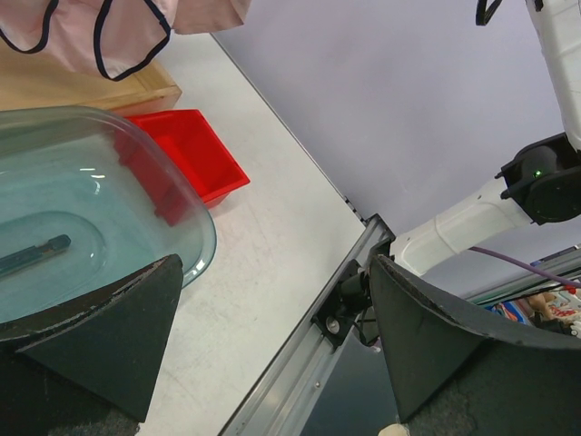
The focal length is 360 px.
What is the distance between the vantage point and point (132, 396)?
10.4cm

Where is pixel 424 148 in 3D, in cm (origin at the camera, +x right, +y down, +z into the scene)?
(29.7, -16.0, 77.7)

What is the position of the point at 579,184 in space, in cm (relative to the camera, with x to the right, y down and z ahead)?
(31.3, -4.0, 37.9)

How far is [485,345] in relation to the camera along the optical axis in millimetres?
63

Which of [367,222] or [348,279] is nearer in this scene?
[348,279]

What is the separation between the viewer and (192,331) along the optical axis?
0.450 meters

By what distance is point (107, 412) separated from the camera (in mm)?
90

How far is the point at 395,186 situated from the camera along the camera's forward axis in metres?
0.844

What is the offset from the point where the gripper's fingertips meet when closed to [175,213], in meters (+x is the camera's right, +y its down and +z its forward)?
(-0.144, -0.028, 0.322)

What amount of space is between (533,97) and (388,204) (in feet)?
1.171

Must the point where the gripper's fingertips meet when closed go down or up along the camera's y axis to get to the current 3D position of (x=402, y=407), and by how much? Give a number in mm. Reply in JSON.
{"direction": "down", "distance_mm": 40}

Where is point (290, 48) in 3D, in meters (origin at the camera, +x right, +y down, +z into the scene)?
(0.005, -0.402, 0.825)

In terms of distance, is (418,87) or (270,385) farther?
(418,87)

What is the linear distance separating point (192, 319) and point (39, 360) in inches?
16.18

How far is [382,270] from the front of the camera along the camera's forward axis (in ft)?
0.429

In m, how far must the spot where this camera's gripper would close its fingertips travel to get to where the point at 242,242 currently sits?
0.433

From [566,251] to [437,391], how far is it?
0.846 m

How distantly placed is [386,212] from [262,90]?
436mm

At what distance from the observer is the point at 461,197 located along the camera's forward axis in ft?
2.569

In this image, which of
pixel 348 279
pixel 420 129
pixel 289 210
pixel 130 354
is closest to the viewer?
pixel 130 354

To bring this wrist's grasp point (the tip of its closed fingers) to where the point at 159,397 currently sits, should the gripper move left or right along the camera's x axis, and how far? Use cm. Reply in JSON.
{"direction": "left", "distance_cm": 13.6}

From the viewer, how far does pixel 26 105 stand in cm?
45.2

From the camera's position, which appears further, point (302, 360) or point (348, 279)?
point (348, 279)

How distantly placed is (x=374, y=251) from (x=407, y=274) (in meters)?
0.512

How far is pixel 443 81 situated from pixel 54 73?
670mm

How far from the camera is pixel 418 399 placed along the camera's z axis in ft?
0.314

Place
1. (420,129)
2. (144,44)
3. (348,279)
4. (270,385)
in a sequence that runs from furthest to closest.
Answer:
(420,129), (348,279), (270,385), (144,44)
